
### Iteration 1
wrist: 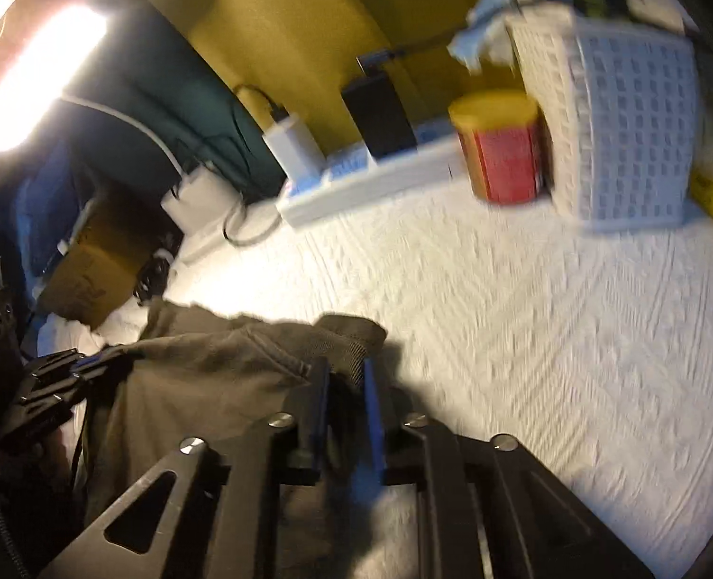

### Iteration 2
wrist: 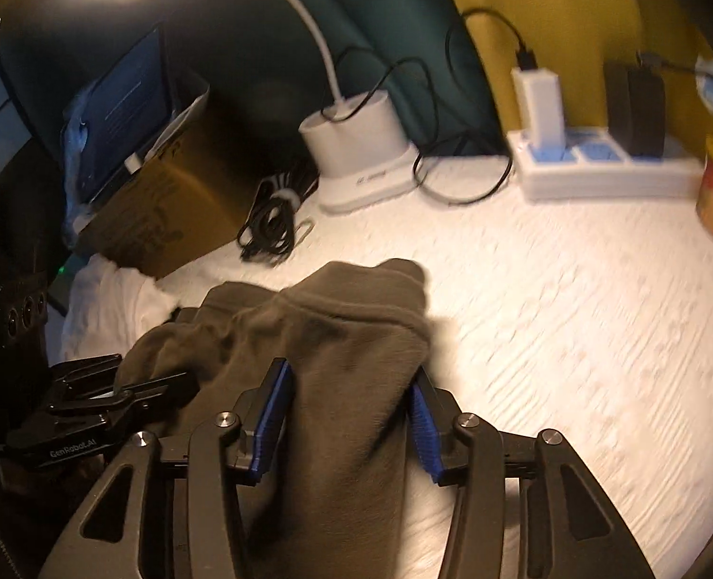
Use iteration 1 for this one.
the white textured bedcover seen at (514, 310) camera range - 5.2 inches
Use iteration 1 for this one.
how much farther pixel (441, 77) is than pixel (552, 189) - 0.9 inches
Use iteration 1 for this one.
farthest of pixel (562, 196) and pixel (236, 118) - Pixel (236, 118)
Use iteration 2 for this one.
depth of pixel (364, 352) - 4.5 inches
